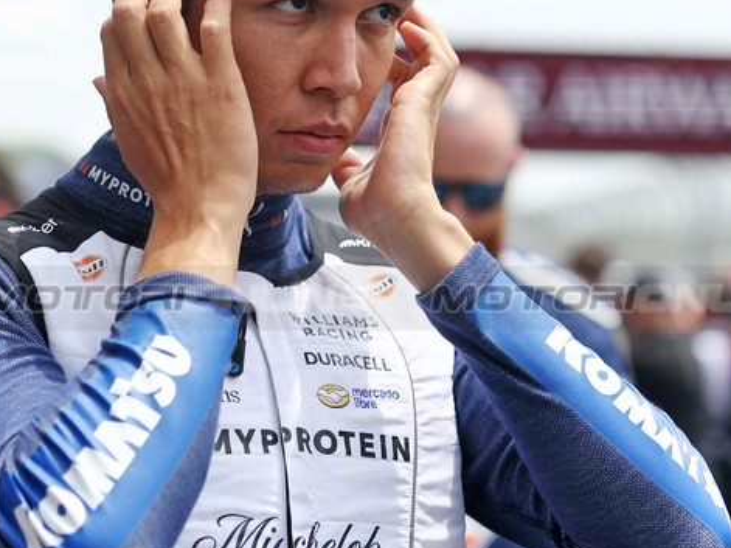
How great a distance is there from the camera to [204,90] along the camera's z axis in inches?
56.5

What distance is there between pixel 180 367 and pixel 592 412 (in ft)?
1.19

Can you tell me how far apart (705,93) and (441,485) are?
253 cm

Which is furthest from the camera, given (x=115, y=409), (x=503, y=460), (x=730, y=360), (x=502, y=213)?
(x=730, y=360)

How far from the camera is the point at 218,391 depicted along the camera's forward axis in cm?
139

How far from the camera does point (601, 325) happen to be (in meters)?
3.14

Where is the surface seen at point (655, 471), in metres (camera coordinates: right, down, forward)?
(0.25, 0.17, 1.53)

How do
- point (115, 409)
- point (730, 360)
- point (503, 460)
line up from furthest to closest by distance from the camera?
point (730, 360)
point (503, 460)
point (115, 409)

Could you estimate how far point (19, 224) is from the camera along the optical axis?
5.27 ft

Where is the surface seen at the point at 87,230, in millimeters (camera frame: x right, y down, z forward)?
(-251, -39, 1615)

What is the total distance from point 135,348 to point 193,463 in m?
0.10

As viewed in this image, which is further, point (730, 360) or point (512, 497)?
point (730, 360)

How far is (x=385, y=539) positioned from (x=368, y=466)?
2.6 inches

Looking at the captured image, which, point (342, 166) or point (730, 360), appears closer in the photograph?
point (342, 166)

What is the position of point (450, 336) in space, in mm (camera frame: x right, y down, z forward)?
(73, 53, 1524)

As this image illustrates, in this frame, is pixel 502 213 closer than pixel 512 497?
No

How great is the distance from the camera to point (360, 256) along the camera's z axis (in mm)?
1745

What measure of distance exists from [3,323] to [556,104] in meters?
2.52

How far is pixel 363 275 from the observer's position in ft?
5.62

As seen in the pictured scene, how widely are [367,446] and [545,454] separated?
160 mm

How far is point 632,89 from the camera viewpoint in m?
3.91

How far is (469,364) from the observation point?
5.29ft

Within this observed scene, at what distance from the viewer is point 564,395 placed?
150cm
